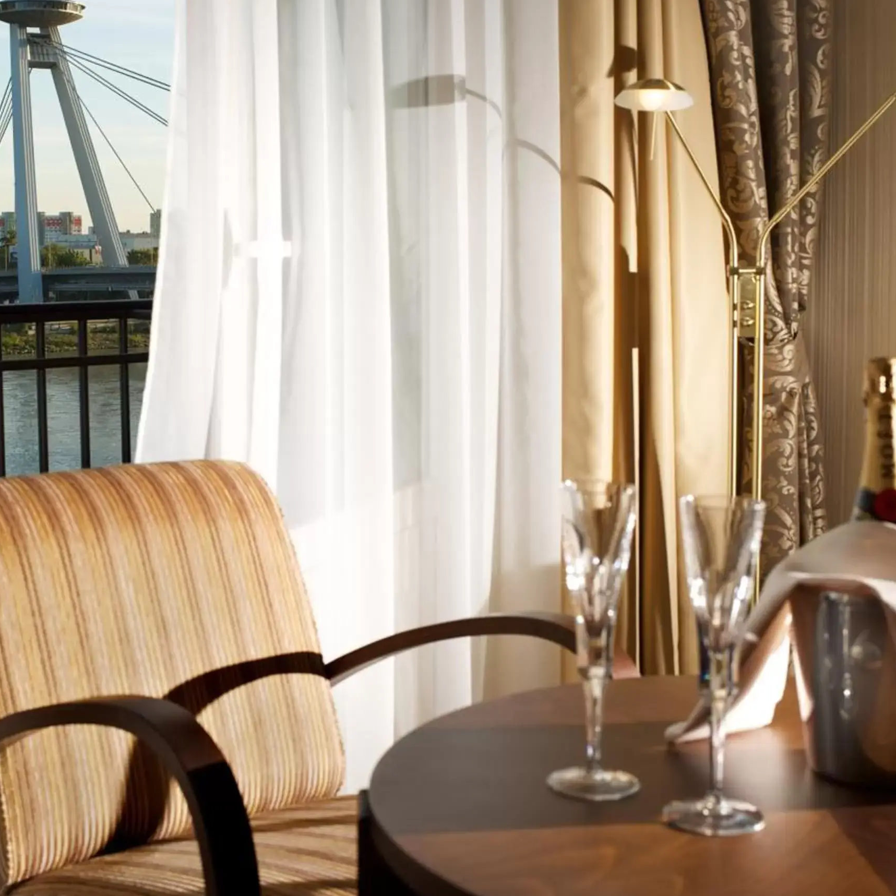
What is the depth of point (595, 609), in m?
1.241
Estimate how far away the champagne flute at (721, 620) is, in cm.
115.8
